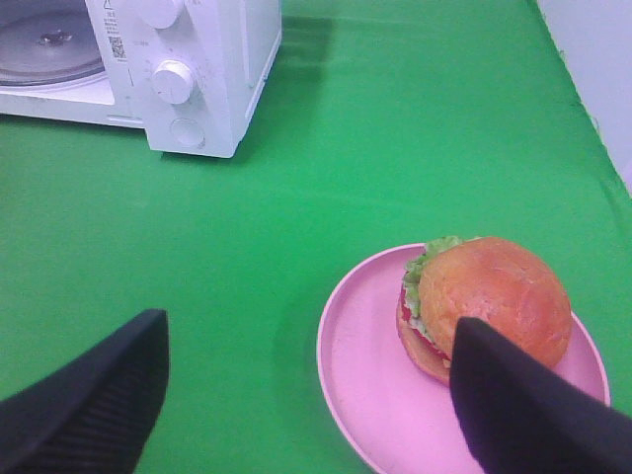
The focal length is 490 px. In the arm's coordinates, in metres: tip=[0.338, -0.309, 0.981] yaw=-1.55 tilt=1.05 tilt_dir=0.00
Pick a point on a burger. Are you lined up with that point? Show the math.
Burger: at (489, 297)
Where the gripper would land if lowered vertically: below the picture
Offset right in the picture: about 0.117 m
Offset up in the picture: about 0.103 m
Picture right, in the arm's axes = (cos(yaw), sin(yaw)) = (cos(-1.55), sin(-1.55)) = (0.021, -1.000)
Picture up, in the arm's axes = (-sin(yaw), cos(yaw)) = (1.000, 0.021)
Move = offset right * picture right + offset up * picture up = 0.117 * (0.021, -1.000) + 0.103 * (1.000, 0.021) = (0.105, -0.115) m
New position = tip + move = (0.338, -0.309) + (0.105, -0.115) = (0.443, -0.424) m
Length of the move = sqrt(0.105^2 + (-0.115)^2) = 0.156 m
Lined up (within 0.02 m)? 0.156 >= 0.02, so no
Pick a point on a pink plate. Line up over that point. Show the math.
Pink plate: at (365, 386)
Where the gripper would land if lowered vertically: below the picture
Offset right in the picture: about 0.050 m
Offset up in the picture: about 0.080 m
Picture right, in the arm's axes = (cos(yaw), sin(yaw)) = (cos(-1.55), sin(-1.55)) = (0.021, -1.000)
Picture up, in the arm's axes = (-sin(yaw), cos(yaw)) = (1.000, 0.021)
Move = offset right * picture right + offset up * picture up = 0.050 * (0.021, -1.000) + 0.080 * (1.000, 0.021) = (0.081, -0.048) m
New position = tip + move = (0.338, -0.309) + (0.081, -0.048) = (0.419, -0.357) m
Length of the move = sqrt(0.081^2 + (-0.048)^2) = 0.094 m
Lined up before the move (within 0.02 m)? 0.094 >= 0.02, so no
